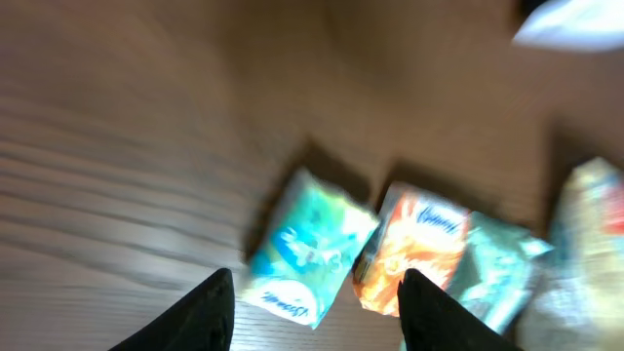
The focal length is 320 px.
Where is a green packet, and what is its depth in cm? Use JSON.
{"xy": [322, 225], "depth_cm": 16.8}
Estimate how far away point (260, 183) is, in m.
0.188
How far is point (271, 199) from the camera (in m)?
0.192
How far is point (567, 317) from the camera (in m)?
0.222
